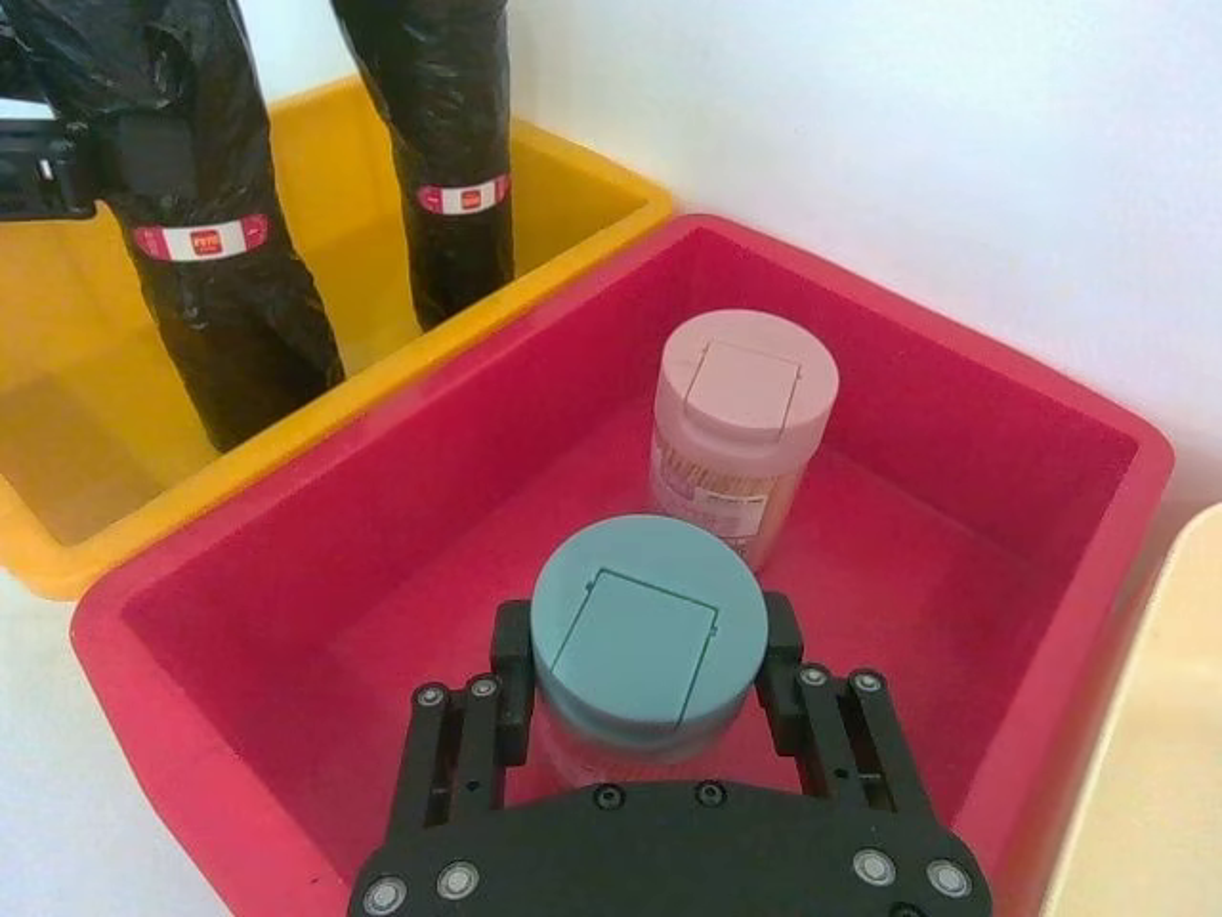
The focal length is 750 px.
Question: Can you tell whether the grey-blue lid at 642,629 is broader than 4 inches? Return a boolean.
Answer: false

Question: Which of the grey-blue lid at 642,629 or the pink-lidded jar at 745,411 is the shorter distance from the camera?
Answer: the grey-blue lid

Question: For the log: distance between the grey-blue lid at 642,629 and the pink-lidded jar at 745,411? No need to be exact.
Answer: 0.07 metres

